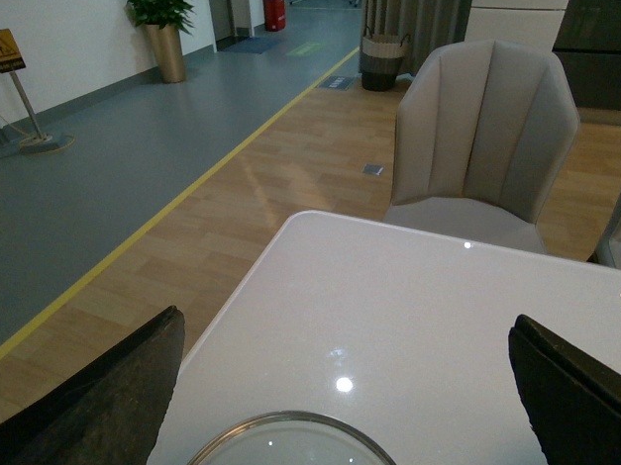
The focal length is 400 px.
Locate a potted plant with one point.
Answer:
(166,27)

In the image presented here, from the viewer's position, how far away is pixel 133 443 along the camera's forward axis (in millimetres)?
77

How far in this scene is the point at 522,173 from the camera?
1.183 meters

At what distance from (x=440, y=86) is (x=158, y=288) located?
1.351 m

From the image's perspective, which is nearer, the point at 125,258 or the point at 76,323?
the point at 76,323

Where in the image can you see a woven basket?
(387, 61)

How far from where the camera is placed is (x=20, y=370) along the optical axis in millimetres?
1373

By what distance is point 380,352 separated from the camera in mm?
494

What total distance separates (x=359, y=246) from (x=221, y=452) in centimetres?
37.9

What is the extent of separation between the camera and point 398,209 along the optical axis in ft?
4.284

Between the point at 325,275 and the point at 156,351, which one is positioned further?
the point at 325,275

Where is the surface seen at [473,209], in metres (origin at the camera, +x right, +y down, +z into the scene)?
(0.531, -0.075, 1.284)

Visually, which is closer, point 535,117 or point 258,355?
point 258,355

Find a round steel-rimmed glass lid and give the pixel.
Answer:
(290, 420)

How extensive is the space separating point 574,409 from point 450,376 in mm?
425

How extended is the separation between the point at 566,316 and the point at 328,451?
14.79 inches

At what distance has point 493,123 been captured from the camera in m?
1.197

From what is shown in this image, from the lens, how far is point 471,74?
46.30 inches

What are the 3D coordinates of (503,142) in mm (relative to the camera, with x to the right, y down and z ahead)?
(586, -271, 1200)

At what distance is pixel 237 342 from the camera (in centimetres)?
51.1
